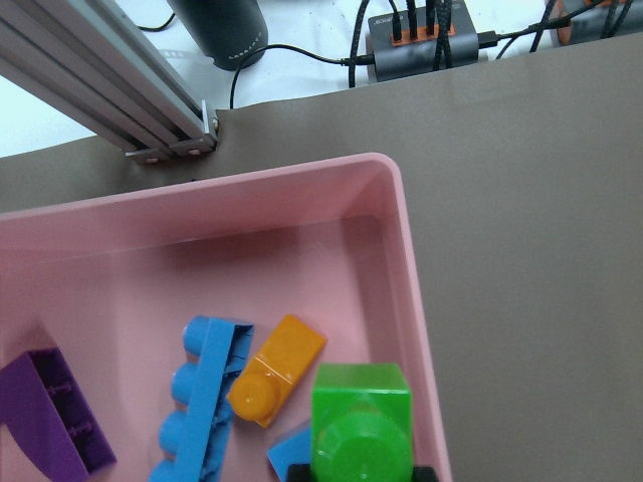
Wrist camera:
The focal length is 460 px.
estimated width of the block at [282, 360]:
3.4cm
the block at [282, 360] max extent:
7.4cm
